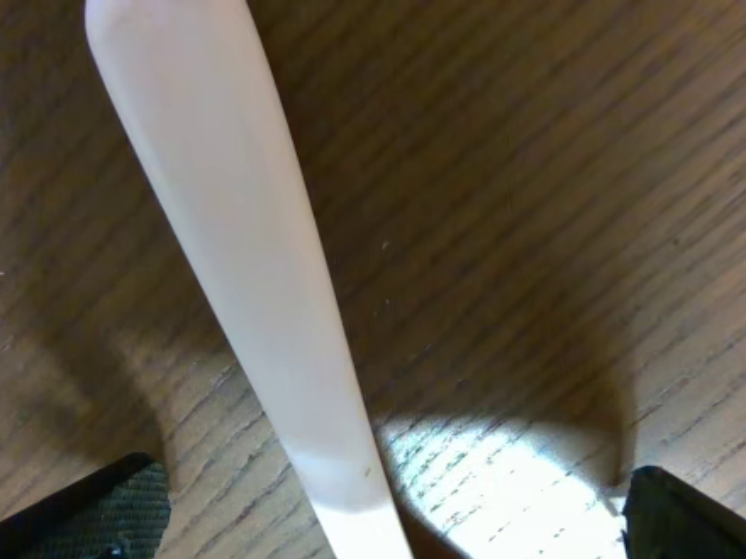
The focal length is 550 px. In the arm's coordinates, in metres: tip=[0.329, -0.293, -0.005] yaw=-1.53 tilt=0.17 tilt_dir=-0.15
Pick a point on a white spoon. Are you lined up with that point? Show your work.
White spoon: pixel (177, 48)
Spot straight below the gripper: (390, 501)
Gap right in the image ~ -0.028 m
Gap up in the image ~ 0.072 m
Image right, in the arm's axes = (cos(yaw), sin(yaw)) = (cos(-1.53), sin(-1.53)) = (0.041, -0.999)
Image up, in the arm's axes = (-sin(yaw), cos(yaw)) = (0.999, 0.041)
Move = gap right * image right + gap up * image up = -0.028 * (0.041, -0.999) + 0.072 * (0.999, 0.041) = (0.071, 0.031) m
Target = tip + move = (0.329, -0.293) + (0.071, 0.031) = (0.400, -0.262) m
Distance to move = sqrt(0.071**2 + 0.031**2) = 0.077 m
Lined up (within 0.02 m)? 0.077 >= 0.02, so no
